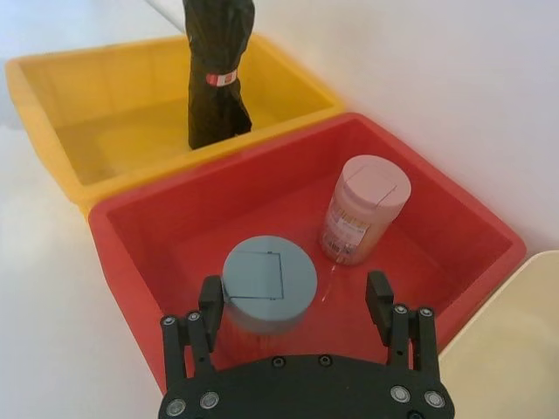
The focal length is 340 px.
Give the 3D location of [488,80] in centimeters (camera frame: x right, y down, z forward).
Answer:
(14.8, -9.2, 24.2)

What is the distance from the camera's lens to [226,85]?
0.909ft

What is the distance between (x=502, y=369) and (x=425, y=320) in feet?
0.523

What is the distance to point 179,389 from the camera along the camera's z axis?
105 millimetres

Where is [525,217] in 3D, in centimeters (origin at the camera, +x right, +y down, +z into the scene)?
(18.9, 0.6, 26.3)

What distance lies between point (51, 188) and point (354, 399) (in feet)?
0.957

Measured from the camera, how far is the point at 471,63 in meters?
0.246

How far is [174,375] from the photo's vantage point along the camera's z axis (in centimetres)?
12.6

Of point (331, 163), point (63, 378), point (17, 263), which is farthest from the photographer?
point (331, 163)

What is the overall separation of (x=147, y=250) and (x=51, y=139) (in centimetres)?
9.8

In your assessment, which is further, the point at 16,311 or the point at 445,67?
the point at 445,67

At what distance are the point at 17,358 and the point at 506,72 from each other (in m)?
0.369

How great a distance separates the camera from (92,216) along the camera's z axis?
19.7 centimetres

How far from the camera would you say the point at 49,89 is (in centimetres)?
29.8

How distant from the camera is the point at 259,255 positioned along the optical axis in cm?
18.0

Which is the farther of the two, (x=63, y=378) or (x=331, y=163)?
(x=331, y=163)

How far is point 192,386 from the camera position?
0.106 metres

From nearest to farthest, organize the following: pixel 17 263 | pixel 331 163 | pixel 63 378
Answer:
1. pixel 63 378
2. pixel 17 263
3. pixel 331 163

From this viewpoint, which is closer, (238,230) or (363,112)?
(238,230)

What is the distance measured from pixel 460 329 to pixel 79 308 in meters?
0.239

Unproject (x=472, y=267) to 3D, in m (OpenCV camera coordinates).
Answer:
(0.150, 0.046, 0.267)

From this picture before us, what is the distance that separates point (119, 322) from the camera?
0.229 m

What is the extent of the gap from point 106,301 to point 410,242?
24.8 centimetres
